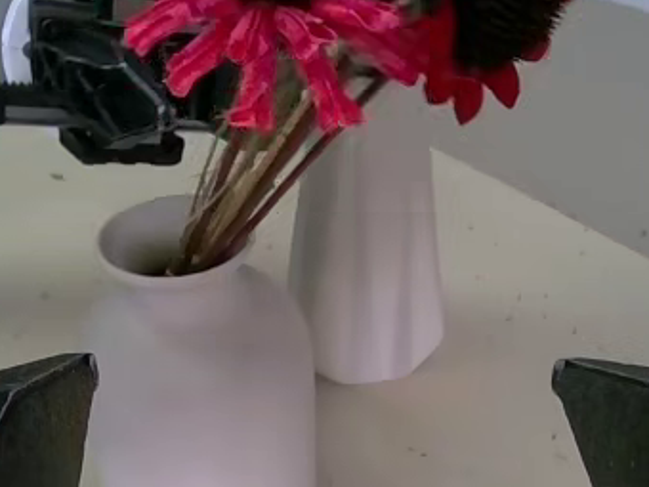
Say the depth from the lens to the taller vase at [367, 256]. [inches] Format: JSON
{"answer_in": 12.9}
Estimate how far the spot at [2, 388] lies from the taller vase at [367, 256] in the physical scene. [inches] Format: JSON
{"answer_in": 10.2}
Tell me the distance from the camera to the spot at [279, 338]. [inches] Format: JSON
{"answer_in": 9.0}
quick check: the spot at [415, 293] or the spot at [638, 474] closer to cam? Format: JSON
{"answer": "spot at [638, 474]"}
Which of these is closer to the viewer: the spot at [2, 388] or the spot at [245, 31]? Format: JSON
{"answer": "spot at [2, 388]"}
